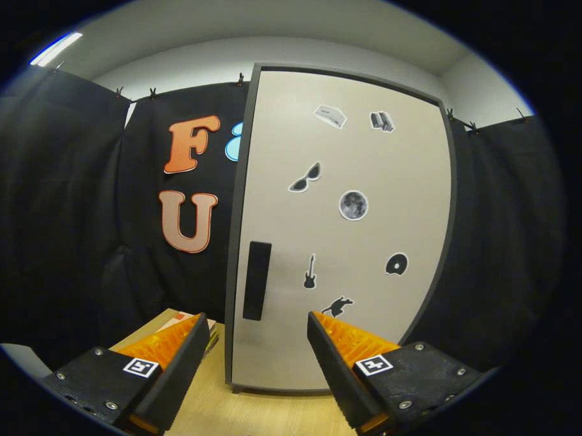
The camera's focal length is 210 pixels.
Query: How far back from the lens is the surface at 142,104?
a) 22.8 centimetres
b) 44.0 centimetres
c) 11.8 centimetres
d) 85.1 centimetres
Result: d) 85.1 centimetres
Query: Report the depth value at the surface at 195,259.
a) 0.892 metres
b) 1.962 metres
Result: a) 0.892 metres
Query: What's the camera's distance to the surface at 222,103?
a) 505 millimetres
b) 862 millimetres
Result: b) 862 millimetres
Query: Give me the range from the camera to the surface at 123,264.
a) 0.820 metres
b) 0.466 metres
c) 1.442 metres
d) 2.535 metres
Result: a) 0.820 metres
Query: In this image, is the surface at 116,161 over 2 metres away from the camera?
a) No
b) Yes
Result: a) No
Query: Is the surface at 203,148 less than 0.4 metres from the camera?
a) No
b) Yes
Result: a) No
